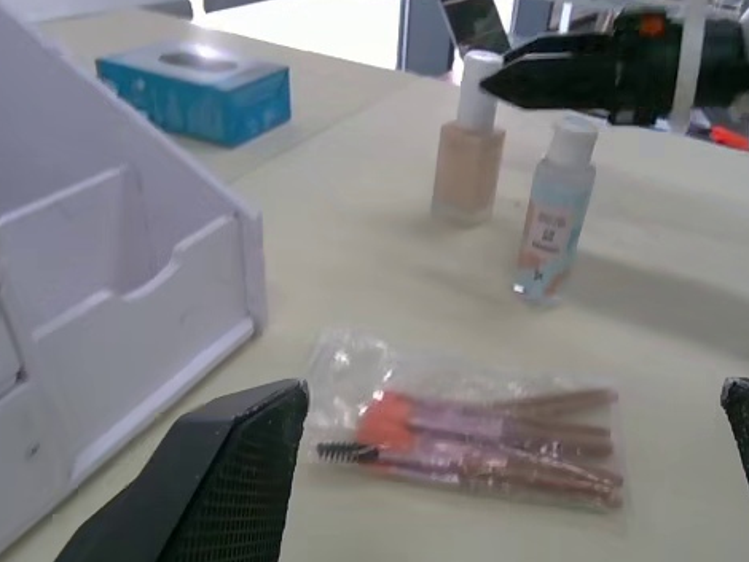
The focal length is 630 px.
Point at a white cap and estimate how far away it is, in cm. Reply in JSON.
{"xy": [477, 112], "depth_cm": 38.9}
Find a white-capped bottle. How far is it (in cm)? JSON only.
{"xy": [564, 175], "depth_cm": 32.3}
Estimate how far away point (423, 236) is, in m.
0.409
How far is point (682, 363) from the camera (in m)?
0.328
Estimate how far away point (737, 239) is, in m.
0.467
